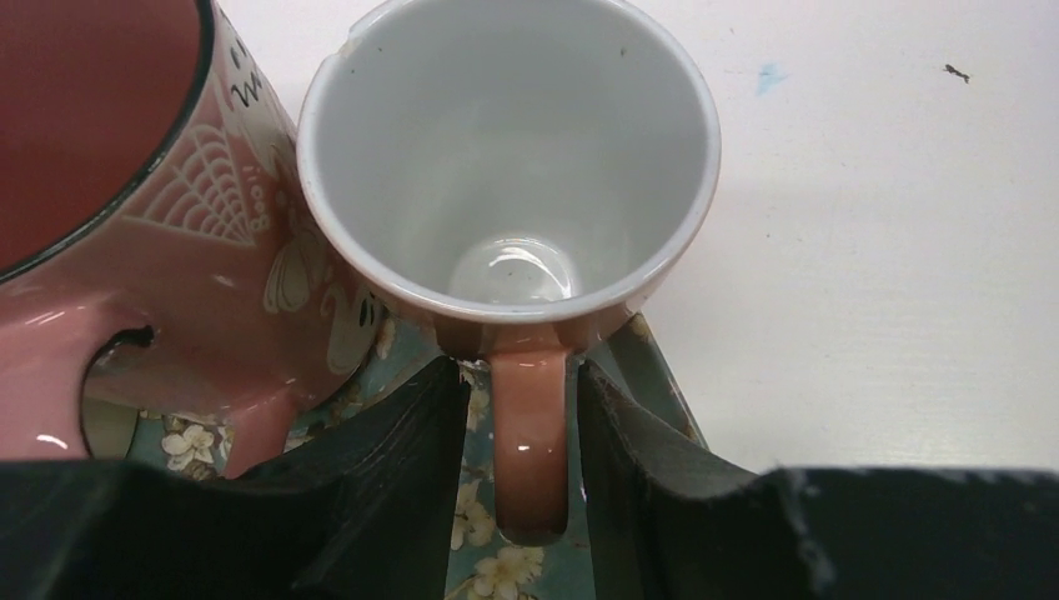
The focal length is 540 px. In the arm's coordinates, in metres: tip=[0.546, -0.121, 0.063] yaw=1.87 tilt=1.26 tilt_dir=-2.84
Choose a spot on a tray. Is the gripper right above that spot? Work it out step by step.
Tray: pixel (495, 569)
Spot straight below the gripper: (525, 400)
Gap right in the image ≈ -0.009 m
Gap up in the image ≈ -0.055 m
Image right, in the arm's axes = (cos(yaw), sin(yaw)) = (cos(1.87), sin(1.87)) = (-0.295, 0.956)
Image up, in the arm's axes = (-sin(yaw), cos(yaw)) = (-0.956, -0.295)
Move = gap right × image right + gap up × image up = -0.009 × (-0.295, 0.956) + (-0.055) × (-0.956, -0.295) = (0.055, 0.008) m
New position = tip + move = (0.546, -0.121) + (0.055, 0.008) = (0.601, -0.113) m
Distance to move = √(0.055² + 0.008²) = 0.056 m
Lined up (within 0.02 m)? 0.056 ≥ 0.02, so no
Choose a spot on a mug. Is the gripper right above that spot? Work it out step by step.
Mug: pixel (177, 281)
Spot straight below the gripper: (525, 400)
Gap right in the image ≈ -0.060 m
Gap up in the image ≈ 0.000 m
Image right, in the arm's axes = (cos(yaw), sin(yaw)) = (cos(1.87), sin(1.87)) = (-0.295, 0.956)
Image up, in the arm's axes = (-sin(yaw), cos(yaw)) = (-0.956, -0.295)
Move = gap right × image right + gap up × image up = -0.060 × (-0.295, 0.956) + 0.000 × (-0.956, -0.295) = (0.018, -0.057) m
New position = tip + move = (0.546, -0.121) + (0.018, -0.057) = (0.564, -0.178) m
Distance to move = √(0.018² + (-0.057)²) = 0.060 m
Lined up (within 0.02 m)? 0.060 ≥ 0.02, so no
